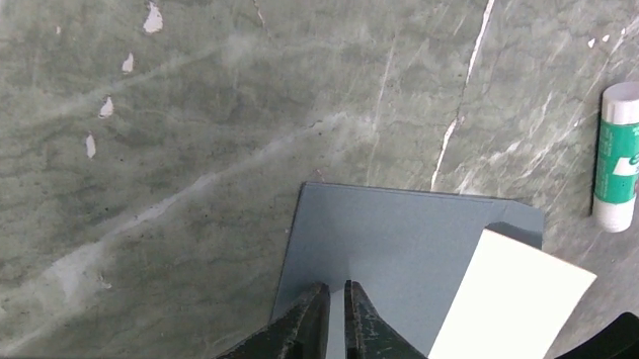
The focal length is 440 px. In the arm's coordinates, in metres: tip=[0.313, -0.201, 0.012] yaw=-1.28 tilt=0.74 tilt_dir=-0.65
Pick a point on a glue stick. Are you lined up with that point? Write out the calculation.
Glue stick: pixel (627, 97)
Going straight down, the gripper lands at: (326, 282)
Offset right in the picture ≈ 0.152 m
Offset up in the picture ≈ 0.051 m
Picture right, in the arm's axes = (cos(yaw), sin(yaw)) = (cos(-1.28), sin(-1.28)) = (0.287, -0.958)
Picture up, in the arm's axes = (-sin(yaw), cos(yaw)) = (0.958, 0.287)
Move = offset right * picture right + offset up * picture up = 0.152 * (0.287, -0.958) + 0.051 * (0.958, 0.287) = (0.092, -0.131) m
Goal = tip + move = (0.313, -0.201) + (0.092, -0.131) = (0.405, -0.332) m
Length of the move = sqrt(0.092^2 + (-0.131)^2) = 0.160 m
Lined up (within 0.02 m)? 0.160 >= 0.02, so no
